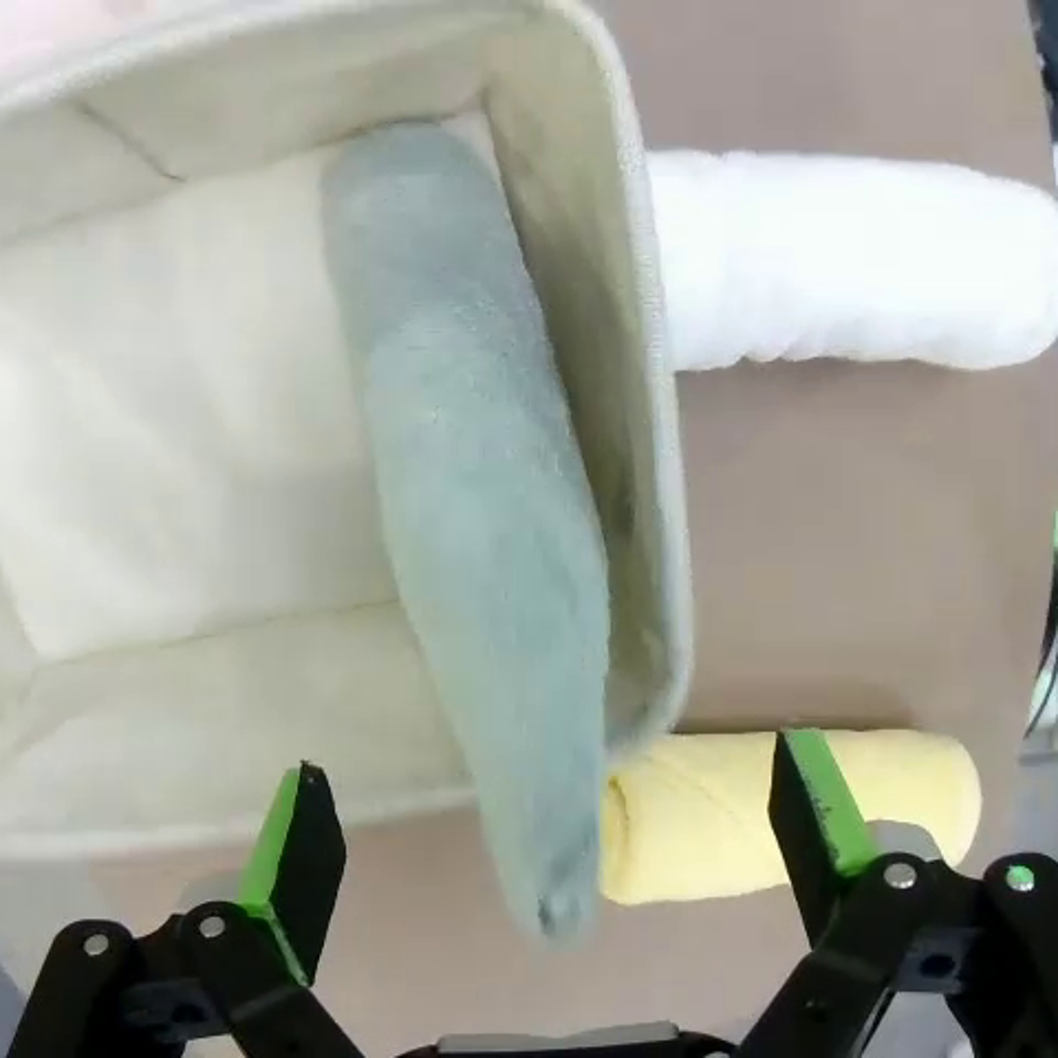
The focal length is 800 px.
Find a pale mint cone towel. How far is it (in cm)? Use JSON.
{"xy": [477, 596], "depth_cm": 19.7}
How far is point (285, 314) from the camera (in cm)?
30.3
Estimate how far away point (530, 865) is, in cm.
16.6
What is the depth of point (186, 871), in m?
0.40
